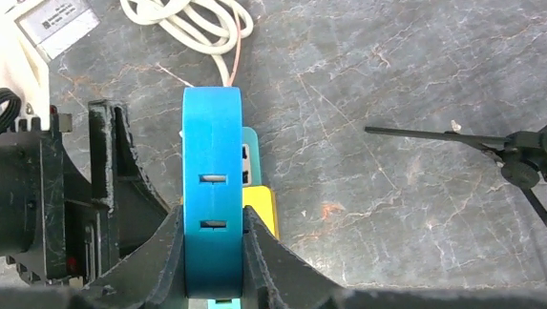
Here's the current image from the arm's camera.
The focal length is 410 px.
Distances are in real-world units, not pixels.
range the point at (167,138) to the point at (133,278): 0.29 meters
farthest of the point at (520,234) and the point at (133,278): the point at (520,234)
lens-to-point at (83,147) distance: 0.36 meters
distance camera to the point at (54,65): 0.37 meters
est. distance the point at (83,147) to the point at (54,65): 0.09 meters
